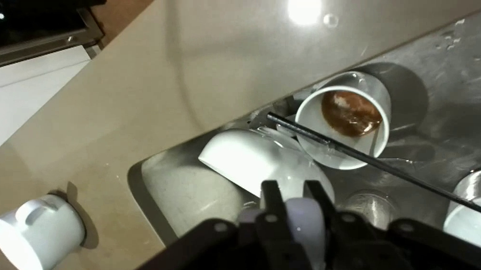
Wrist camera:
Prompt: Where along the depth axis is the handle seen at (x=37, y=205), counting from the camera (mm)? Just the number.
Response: 390

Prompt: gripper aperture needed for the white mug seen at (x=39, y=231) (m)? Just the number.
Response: 0.10

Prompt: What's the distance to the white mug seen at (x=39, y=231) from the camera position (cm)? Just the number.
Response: 40

